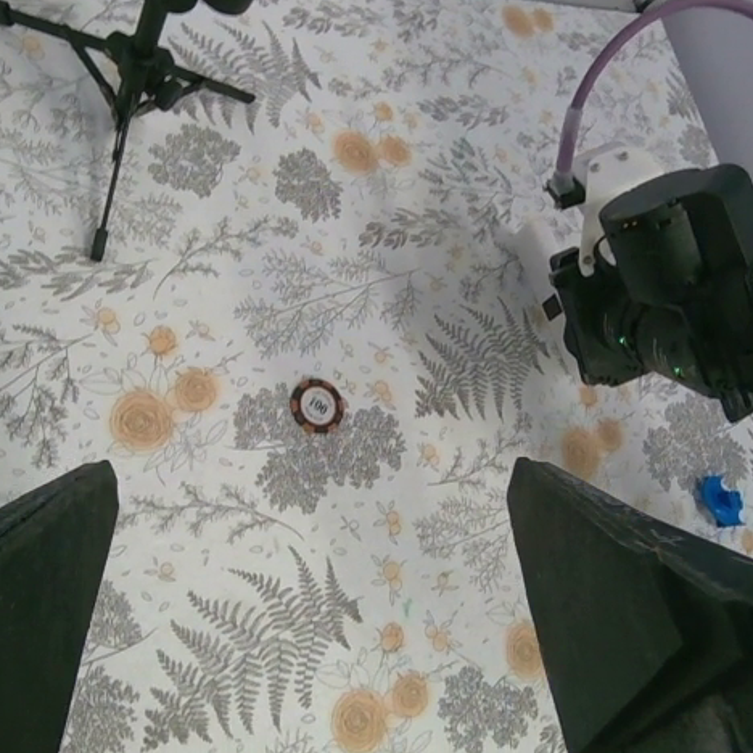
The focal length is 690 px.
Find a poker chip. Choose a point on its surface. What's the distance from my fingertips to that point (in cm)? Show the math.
Where the fingertips would meet: at (314, 476), depth ≈ 14.9 cm
Poker chip: at (314, 404), depth ≈ 48.7 cm
Forward = object depth - fingertip depth = 48.7 - 14.9 = 33.8 cm
Right of the fingertips ≈ -0.5 cm
Down from the fingertips ≈ -0.8 cm
Total distance = sqrt(forward^2 + right^2 + down^2) = sqrt(33.8^2 + (-0.5)^2 + (-0.8)^2) = 33.8 cm
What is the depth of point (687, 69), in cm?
83.2
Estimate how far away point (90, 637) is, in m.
0.389
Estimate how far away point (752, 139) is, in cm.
79.6
